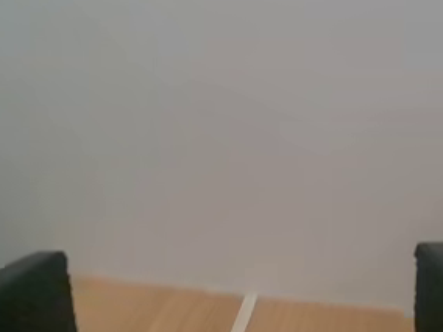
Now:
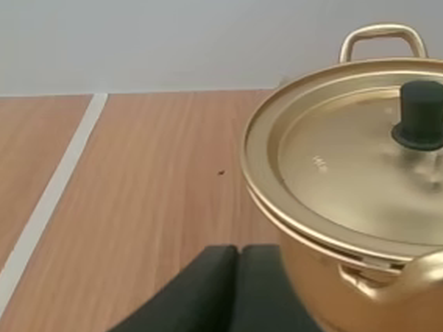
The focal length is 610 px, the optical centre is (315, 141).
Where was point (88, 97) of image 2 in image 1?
[240, 297]
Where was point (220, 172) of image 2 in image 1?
out of view
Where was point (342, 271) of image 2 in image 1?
out of view
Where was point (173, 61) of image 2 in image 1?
[317, 278]
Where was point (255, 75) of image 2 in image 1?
[385, 298]
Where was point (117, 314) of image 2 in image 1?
out of view
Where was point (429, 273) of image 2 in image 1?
out of view
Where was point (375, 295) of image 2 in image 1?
out of view
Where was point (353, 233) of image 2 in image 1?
out of view
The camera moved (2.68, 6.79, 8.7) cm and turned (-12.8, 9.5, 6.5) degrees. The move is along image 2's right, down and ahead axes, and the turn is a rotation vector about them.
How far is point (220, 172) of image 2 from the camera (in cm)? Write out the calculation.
Same point in image 1: out of view, so can't triangulate
Depth ≈ 40.4 cm
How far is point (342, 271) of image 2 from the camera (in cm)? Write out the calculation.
Same point in image 1: out of view, so can't triangulate
Depth ≈ 24.2 cm
